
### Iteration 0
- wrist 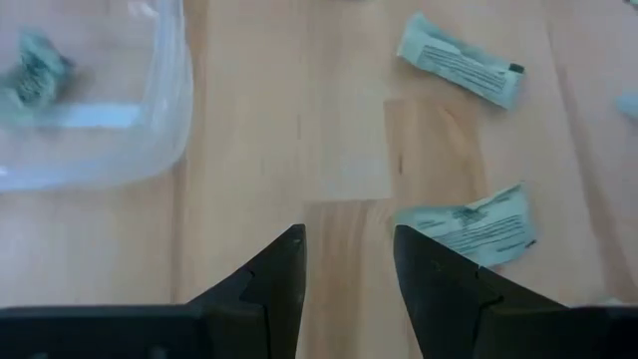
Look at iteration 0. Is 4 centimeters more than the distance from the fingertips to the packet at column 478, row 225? No.

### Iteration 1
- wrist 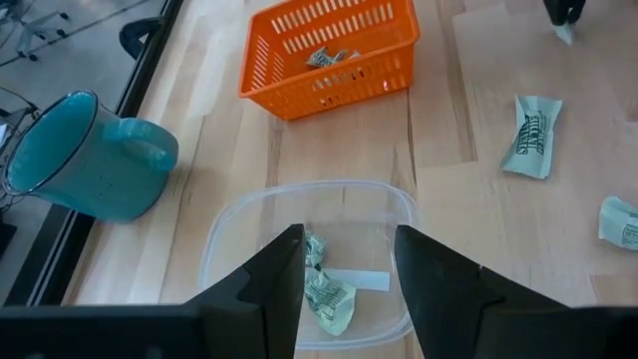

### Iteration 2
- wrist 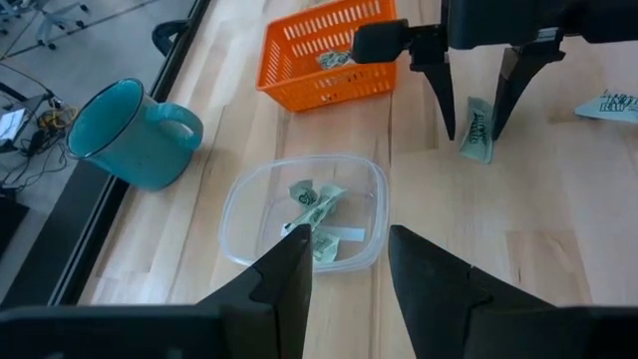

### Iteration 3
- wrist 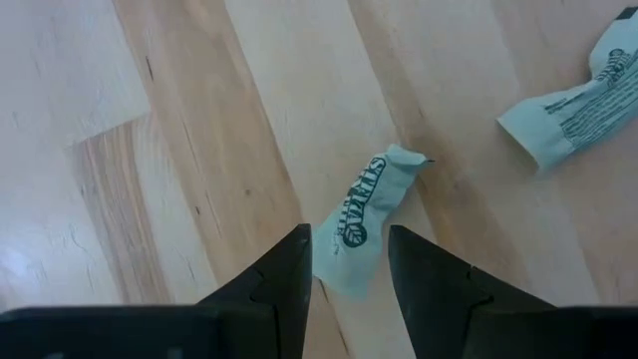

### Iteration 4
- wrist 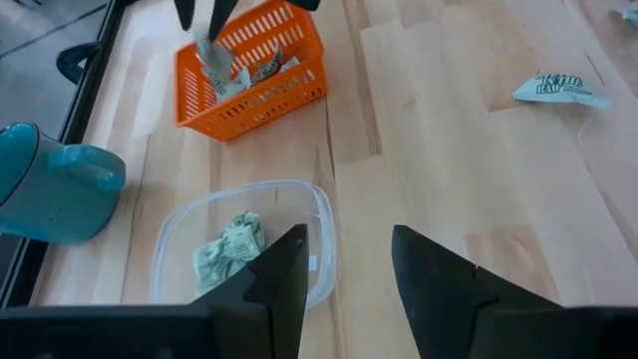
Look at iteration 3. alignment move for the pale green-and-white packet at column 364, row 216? 0.4 centimeters to the right and 0.8 centimeters up.
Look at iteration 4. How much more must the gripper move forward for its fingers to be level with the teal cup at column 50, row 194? 18.2 centimeters more.
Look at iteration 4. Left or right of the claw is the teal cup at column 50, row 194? My answer: left.
